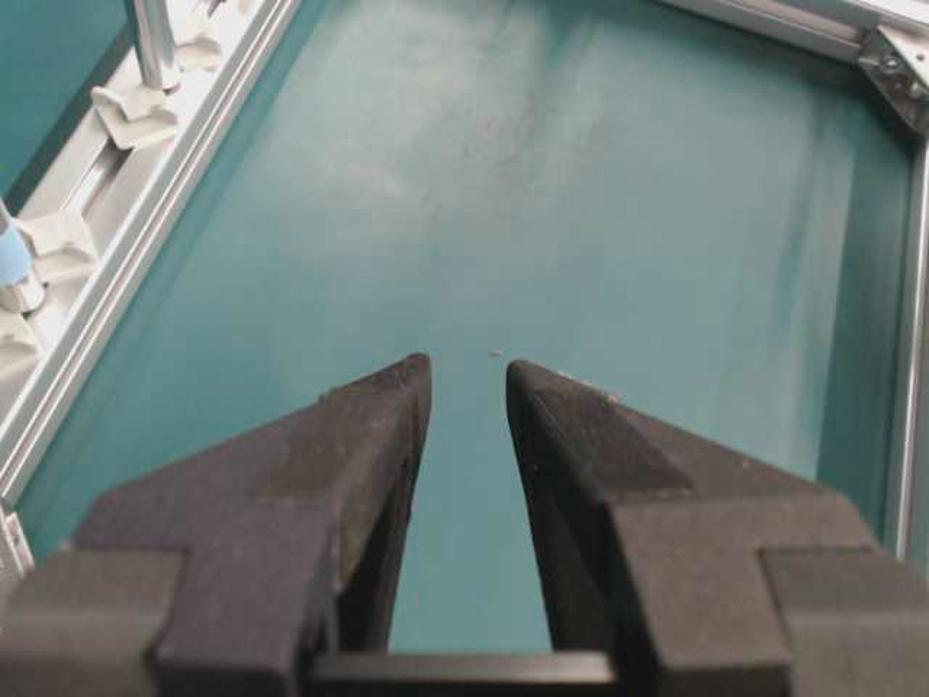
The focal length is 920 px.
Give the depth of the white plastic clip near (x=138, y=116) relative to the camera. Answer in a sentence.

The white plastic clip near (x=138, y=116) sits 27.0 centimetres from the camera.

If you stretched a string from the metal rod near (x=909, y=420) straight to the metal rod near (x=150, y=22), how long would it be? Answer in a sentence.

The real-world distance between the metal rod near (x=909, y=420) and the metal rod near (x=150, y=22) is approximately 25.4 centimetres.

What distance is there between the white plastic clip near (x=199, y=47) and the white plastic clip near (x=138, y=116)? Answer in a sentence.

In the real scene, the white plastic clip near (x=199, y=47) and the white plastic clip near (x=138, y=116) are separated by 3.3 centimetres, point to point.

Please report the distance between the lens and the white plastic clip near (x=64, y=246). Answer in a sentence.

The white plastic clip near (x=64, y=246) is at a depth of 24.8 centimetres.

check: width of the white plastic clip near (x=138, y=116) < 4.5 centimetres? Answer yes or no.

Yes.

